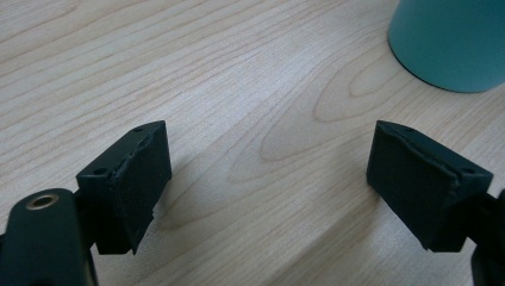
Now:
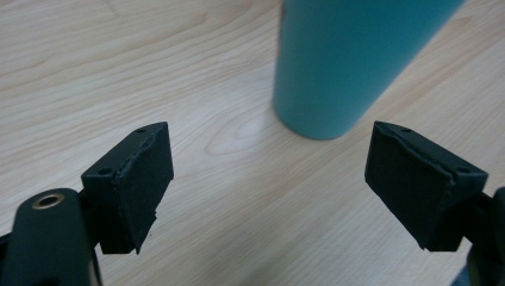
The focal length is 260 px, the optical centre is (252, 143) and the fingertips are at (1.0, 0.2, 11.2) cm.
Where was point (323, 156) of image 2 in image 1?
[478, 116]
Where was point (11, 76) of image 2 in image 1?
[40, 31]
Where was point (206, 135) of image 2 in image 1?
[310, 93]
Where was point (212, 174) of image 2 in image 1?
[329, 150]
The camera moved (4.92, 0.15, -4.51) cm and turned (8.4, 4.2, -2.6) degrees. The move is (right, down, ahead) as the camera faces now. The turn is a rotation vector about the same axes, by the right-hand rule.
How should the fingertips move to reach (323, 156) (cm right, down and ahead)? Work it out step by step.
Same point in image 1: (478, 116)
Lens distortion: small
With the camera's turn undone = (478, 116) rotated by (-8.4, -4.2, 2.6) degrees = (446, 164)
Disparity in x = 446 - 323 = 123 px
Pixels from centre = 446 - 252 = 194 px
Depth = (focal length * move right - pixels from centre * move ahead) / disparity = (260 * 4.92 - 194 * (-4.51)) / 123 = (1279.2 - (-874.94)) / 123 = 2154.14 / 123 = 17.5 cm
Right of the camera = (x - centre x) * depth / focal length = (323 - 252) * 17.5 / 260 = 4.8 cm
Down from the camera = (y - centre y) * depth / focal length = (156 - 143) * 17.5 / 260 = 0.9 cm
From the fingertips = (right, down, depth) - fingertips = (4.8, 0.9, 17.5) - (1.0, 0.2, 11.2) = (3.8, 0.7, 6.3) cm
Between the fingers? no
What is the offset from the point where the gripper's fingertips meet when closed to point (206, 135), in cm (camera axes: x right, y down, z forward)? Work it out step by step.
Same point in image 1: (310, 93)
Lens distortion: small
With the camera's turn undone = (310, 93) rotated by (-8.4, -4.2, 2.6) degrees = (291, 134)
Disparity in x = 291 - 206 = 85 px
Pixels from centre = 291 - 252 = 39 px
Depth = (focal length * move right - pixels from centre * move ahead) / disparity = (260 * 4.92 - 39 * (-4.51)) / 85 = (1279.2 - (-175.89)) / 85 = 1455.09 / 85 = 17.1 cm
Right of the camera = (x - centre x) * depth / focal length = (206 - 252) * 17.1 / 260 = -3.0 cm
Down from the camera = (y - centre y) * depth / focal length = (135 - 143) * 17.1 / 260 = -0.5 cm
From the fingertips = (right, down, depth) - fingertips = (-3.0, -0.5, 17.1) - (1.0, 0.2, 11.2) = (-4.0, -0.7, 5.9) cm
Between the fingers? no
